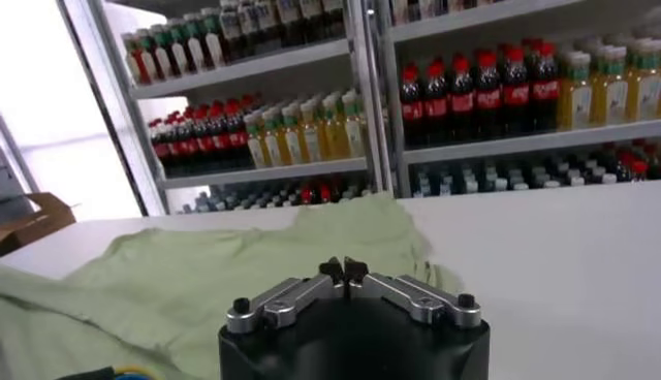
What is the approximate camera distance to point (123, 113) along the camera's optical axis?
2.075 meters

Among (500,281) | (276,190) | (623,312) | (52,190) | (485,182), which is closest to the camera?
(623,312)

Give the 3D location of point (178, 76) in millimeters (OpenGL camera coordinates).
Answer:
(-572, 419, -1233)

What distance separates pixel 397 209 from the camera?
20.14 inches

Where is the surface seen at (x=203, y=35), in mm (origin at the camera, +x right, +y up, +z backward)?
(-445, 532, -1150)

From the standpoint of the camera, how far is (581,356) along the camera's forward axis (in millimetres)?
245

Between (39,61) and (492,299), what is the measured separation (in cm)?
279.8

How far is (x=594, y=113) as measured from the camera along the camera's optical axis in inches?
34.86

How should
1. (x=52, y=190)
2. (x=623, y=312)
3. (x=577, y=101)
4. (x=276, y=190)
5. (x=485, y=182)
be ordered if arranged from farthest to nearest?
(x=52, y=190), (x=276, y=190), (x=485, y=182), (x=577, y=101), (x=623, y=312)

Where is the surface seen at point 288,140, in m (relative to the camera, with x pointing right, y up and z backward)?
(-0.155, 0.172, -1.156)

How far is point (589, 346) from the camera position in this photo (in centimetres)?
25.2

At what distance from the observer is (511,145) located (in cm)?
94.3

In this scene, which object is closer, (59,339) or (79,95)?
(59,339)

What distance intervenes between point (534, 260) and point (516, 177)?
0.810 meters

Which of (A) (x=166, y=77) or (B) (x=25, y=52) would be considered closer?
(A) (x=166, y=77)

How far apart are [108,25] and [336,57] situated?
144.5cm

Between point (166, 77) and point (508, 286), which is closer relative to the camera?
point (508, 286)

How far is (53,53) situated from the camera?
6.674 feet

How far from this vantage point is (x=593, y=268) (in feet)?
1.062

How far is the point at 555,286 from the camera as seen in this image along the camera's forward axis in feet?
1.027

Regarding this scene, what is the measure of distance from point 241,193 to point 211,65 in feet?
1.734

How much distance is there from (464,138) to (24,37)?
2612mm

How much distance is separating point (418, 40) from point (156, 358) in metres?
1.191
